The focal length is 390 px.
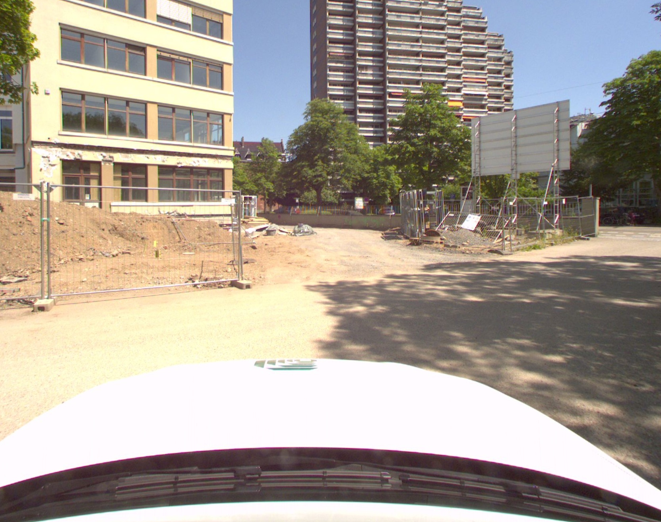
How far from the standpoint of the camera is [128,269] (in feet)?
31.3

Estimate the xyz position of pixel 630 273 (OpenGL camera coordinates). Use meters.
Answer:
(6.92, -0.21, -10.20)

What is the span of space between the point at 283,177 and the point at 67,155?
21355mm

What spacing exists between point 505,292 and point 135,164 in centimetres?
2371

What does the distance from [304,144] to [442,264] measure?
100ft

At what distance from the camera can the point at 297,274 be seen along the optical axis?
31.7 feet

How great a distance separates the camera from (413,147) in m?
29.1

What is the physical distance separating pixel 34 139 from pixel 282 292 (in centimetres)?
2126

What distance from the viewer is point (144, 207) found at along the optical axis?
79.4 feet

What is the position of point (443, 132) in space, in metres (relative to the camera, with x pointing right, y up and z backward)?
(8.21, 9.46, -28.96)

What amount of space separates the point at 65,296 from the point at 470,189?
45.1 metres

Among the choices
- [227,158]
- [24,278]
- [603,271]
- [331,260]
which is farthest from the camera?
[227,158]

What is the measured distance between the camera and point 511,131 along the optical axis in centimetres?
2241

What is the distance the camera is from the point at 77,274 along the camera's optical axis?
8.65 meters

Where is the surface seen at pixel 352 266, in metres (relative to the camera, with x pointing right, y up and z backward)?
(0.56, -0.12, -11.68)

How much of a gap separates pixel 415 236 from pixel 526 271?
9.33 m

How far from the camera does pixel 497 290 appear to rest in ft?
26.2

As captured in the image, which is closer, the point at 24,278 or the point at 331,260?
the point at 24,278

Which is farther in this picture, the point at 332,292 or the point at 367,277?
the point at 367,277

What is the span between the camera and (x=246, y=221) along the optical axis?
103 ft

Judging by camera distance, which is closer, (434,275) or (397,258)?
(434,275)

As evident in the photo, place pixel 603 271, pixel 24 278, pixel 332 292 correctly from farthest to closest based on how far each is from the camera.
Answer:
pixel 603 271
pixel 24 278
pixel 332 292

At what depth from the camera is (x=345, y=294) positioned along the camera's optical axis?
7403 mm
